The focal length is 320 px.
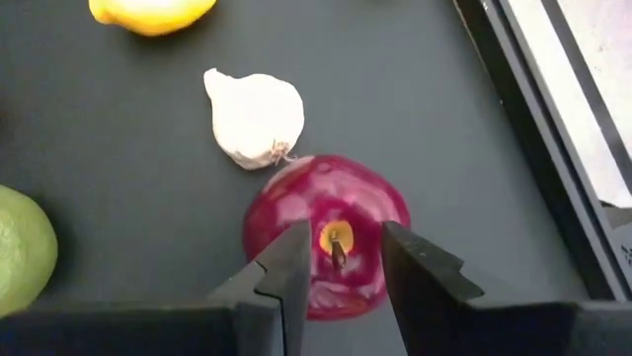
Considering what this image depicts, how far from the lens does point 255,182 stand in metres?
0.190

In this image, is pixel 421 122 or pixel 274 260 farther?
pixel 421 122

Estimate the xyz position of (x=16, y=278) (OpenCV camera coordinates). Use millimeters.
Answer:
(-130, 42, 137)

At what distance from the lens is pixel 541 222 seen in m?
0.215

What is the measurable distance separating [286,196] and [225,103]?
0.072 m

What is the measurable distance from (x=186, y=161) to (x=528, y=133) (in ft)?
0.720

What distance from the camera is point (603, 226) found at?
0.658ft

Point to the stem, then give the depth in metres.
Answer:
(337,243), 0.116 metres

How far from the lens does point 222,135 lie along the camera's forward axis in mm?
163

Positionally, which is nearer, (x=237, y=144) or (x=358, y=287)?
(x=358, y=287)

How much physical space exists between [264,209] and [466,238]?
0.145 metres

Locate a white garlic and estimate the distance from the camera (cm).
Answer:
[255, 117], 15.6 cm

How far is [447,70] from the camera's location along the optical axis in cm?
21.6

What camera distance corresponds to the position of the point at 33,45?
0.591ft

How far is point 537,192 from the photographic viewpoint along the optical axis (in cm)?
21.7

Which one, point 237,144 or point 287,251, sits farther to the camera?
point 237,144

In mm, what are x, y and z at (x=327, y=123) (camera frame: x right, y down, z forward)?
(6, -36, 201)

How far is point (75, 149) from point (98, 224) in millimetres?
44

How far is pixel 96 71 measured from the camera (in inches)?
7.23
